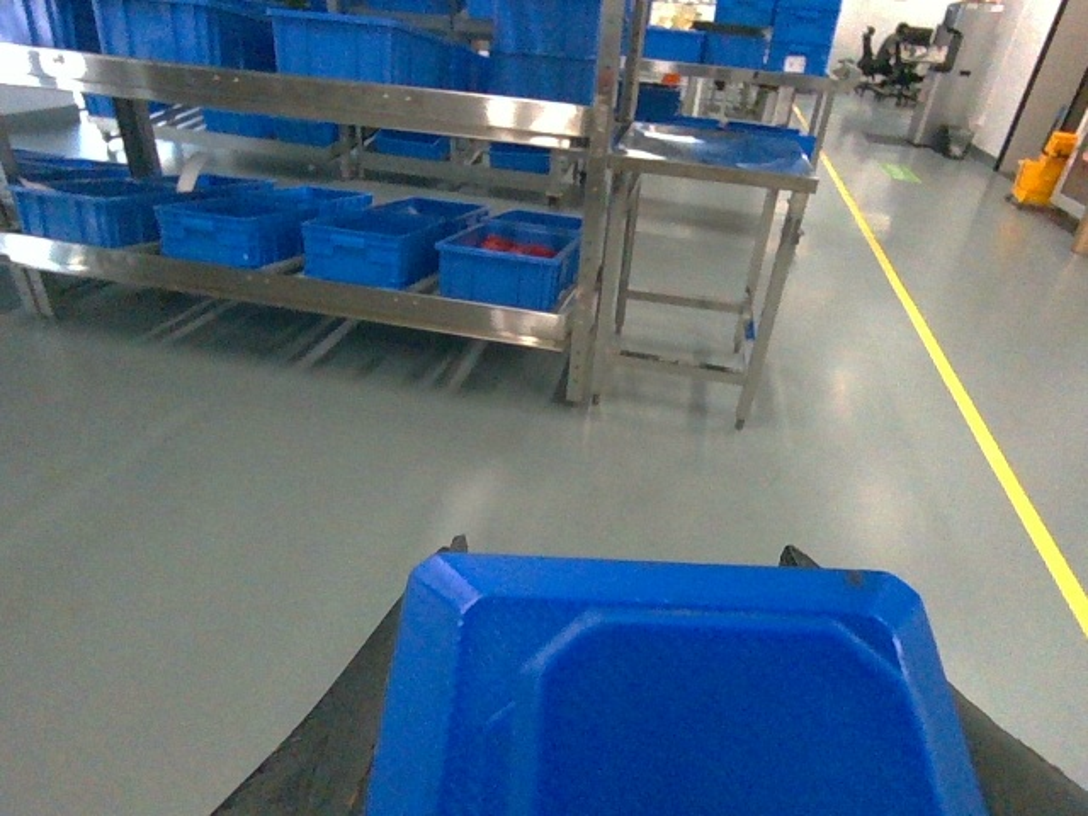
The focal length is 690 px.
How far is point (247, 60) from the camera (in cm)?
186.4
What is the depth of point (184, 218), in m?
2.02
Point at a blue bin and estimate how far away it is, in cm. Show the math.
Location: (485, 276)
Endpoints: (439, 253), (576, 273)
Span in pixels = √((576 - 439)² + (273 - 253)²) = 138 px
Real span ≈ 41.4 cm
Distance = focal length × real span / span in pixels = 690 × 41.4 / 138 = 207.0 cm
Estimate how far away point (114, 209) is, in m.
2.07
